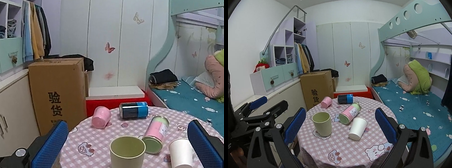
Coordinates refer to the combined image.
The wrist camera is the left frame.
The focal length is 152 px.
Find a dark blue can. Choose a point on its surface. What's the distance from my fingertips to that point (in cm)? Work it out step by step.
Where the fingertips would meet: pixel (127, 117), depth ≈ 13.1 cm
Dark blue can: pixel (133, 110), depth ≈ 59.3 cm
Forward = object depth - fingertip depth = 59.3 - 13.1 = 46.2 cm
Right of the fingertips ≈ 2.4 cm
Down from the fingertips ≈ 9.1 cm
Total distance = √(forward² + right² + down²) = √(46.2² + 2.4² + 9.1²) = 47.1 cm
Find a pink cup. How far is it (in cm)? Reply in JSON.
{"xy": [101, 117], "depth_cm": 52.5}
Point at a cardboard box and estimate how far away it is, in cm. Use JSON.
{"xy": [57, 92], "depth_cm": 110.6}
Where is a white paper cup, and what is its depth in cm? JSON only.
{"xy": [181, 156], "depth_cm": 33.0}
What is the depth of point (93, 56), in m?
1.801
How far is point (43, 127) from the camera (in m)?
1.170
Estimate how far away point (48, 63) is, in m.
1.067
